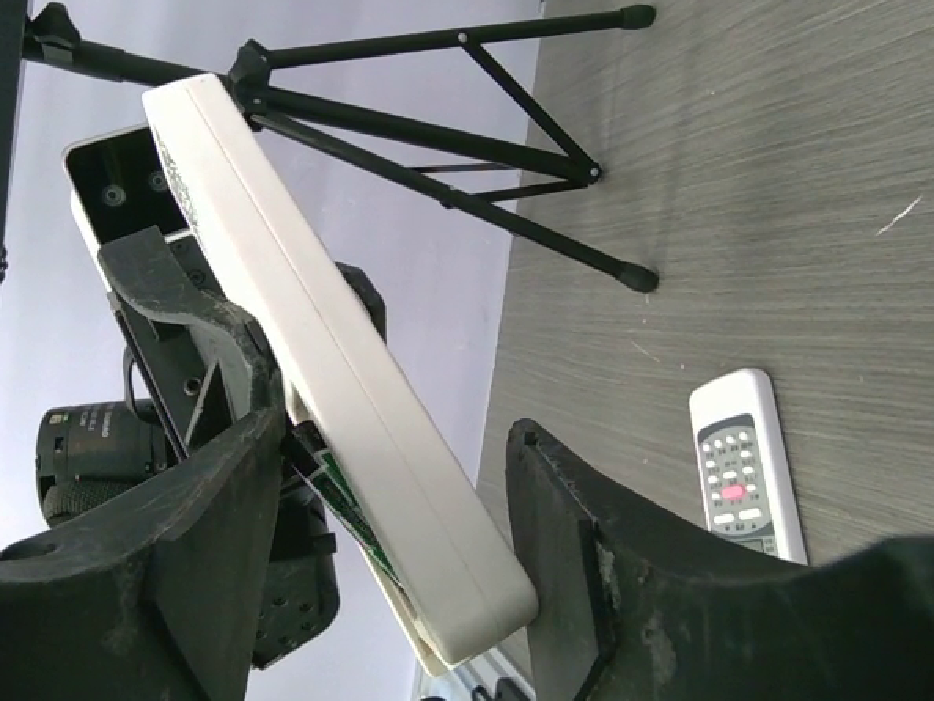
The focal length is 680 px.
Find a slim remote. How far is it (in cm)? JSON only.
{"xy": [742, 462], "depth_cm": 37.3}
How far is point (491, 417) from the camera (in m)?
0.724
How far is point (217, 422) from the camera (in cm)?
19.7
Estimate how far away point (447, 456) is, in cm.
12.2
